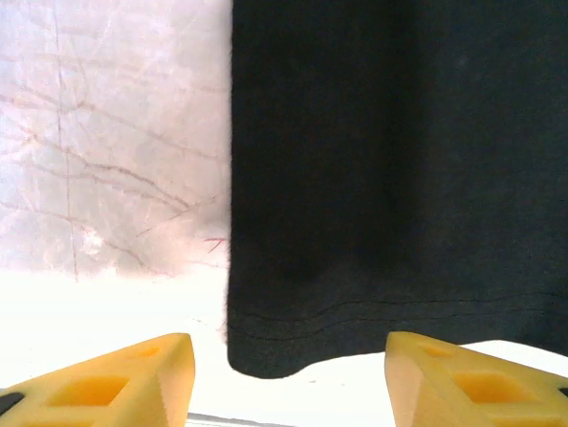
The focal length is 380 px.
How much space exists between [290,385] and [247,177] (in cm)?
8.0

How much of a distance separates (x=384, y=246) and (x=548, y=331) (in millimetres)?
77

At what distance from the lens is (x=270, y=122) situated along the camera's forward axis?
0.320 feet

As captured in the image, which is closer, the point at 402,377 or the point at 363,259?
the point at 402,377

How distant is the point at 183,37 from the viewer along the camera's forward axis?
0.292 ft

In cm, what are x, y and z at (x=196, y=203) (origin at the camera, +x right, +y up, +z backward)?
(-2.5, 0.3, -10.6)

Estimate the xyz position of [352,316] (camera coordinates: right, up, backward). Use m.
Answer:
(0.023, -0.034, -0.125)

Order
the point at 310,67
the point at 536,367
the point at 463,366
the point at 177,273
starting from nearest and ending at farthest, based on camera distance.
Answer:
the point at 463,366
the point at 310,67
the point at 177,273
the point at 536,367

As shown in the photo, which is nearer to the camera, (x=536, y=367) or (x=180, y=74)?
(x=180, y=74)

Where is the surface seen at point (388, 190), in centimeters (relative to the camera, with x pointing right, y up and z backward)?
(3.0, 0.7, -10.8)

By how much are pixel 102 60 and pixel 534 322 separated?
160mm

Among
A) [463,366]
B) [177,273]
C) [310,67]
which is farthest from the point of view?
[177,273]

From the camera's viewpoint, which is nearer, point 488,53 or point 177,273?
point 488,53

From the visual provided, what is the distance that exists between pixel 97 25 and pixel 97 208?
46mm

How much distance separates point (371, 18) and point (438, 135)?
3.5 cm

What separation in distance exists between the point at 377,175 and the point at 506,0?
5.2cm

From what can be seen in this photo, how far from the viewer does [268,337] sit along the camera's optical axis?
0.123 m

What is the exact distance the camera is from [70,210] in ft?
0.338

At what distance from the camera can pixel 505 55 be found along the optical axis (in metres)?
0.093

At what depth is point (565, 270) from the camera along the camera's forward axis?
0.125m

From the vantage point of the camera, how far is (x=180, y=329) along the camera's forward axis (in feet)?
0.400

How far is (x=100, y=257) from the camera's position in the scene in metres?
0.109

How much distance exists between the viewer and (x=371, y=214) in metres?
0.110
